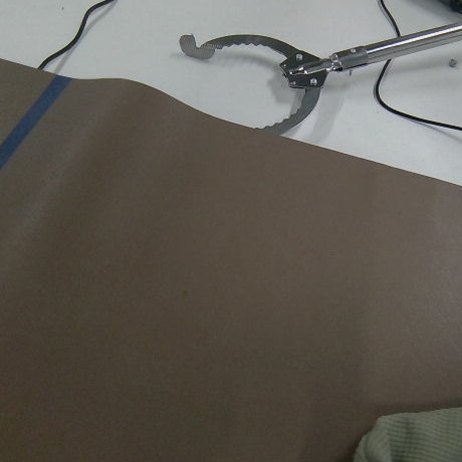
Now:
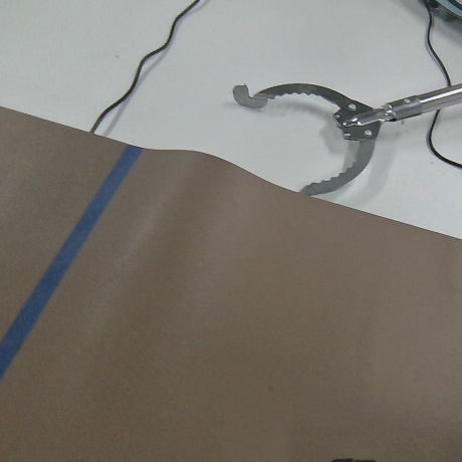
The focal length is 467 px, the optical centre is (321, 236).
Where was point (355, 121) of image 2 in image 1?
[301, 70]
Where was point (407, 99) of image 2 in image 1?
[353, 50]
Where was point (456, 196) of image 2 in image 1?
[400, 143]
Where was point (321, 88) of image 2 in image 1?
[270, 39]
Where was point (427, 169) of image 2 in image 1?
[372, 118]
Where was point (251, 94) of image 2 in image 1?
[198, 45]
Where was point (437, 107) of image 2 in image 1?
[384, 59]
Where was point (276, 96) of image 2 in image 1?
[224, 47]
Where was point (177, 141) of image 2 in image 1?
hidden
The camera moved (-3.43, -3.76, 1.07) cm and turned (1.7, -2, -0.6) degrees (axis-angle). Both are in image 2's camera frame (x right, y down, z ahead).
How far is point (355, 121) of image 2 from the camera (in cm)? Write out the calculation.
Same point in image 1: (301, 70)
Lens distortion: small
With the camera's turn undone = (301, 70) rotated by (-1.7, 2, 0.6) degrees = (319, 85)
Shift in x = 319 − 355 = -36 px
Pixels from centre = 319 − 321 = -2 px
Depth = (focal length × move right − pixels from centre × move ahead) ÷ shift = (467 × (-3.43) − (-2) × 1.07) ÷ (-36) = (-1601.81 − (-2.14)) ÷ (-36) = -1599.67 ÷ (-36) = 44.4 cm
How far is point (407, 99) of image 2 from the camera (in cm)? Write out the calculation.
Same point in image 1: (353, 50)
Lens distortion: small
With the camera's turn undone = (353, 50) rotated by (-1.7, 2, 0.6) degrees = (371, 66)
Shift in x = 371 − 407 = -36 px
Pixels from centre = 371 − 321 = 50 px
Depth = (focal length × move right − pixels from centre × move ahead) ÷ shift = (467 × (-3.43) − 50 × 1.07) ÷ (-36) = (-1601.81 − 53.5) ÷ (-36) = -1655.31 ÷ (-36) = 46.0 cm
